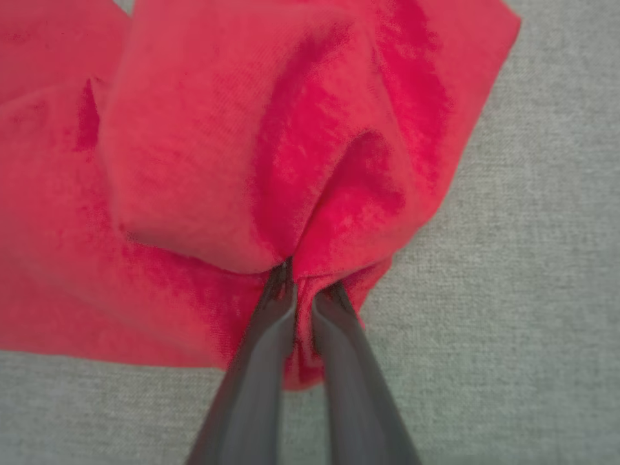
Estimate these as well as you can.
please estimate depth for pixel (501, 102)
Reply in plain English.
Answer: The distance from the camera to pixel (501, 102) is 12.3 cm.
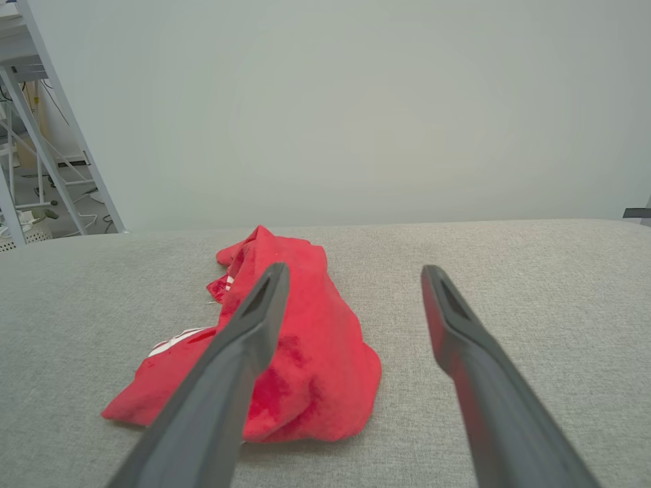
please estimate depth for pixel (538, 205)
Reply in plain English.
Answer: The distance from the camera to pixel (538, 205) is 63.1 cm.
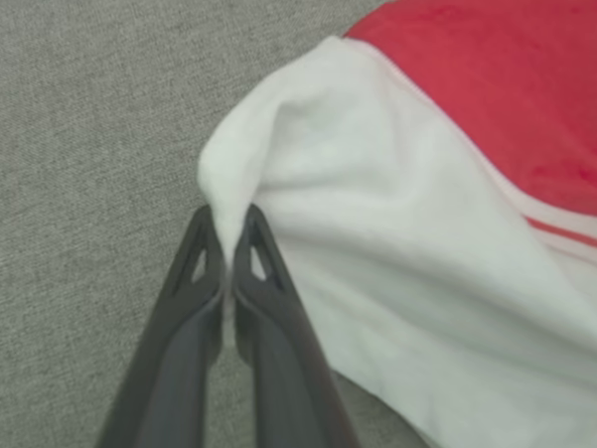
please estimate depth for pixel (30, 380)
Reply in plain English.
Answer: The distance from the camera to pixel (30, 380) is 13.1 cm.
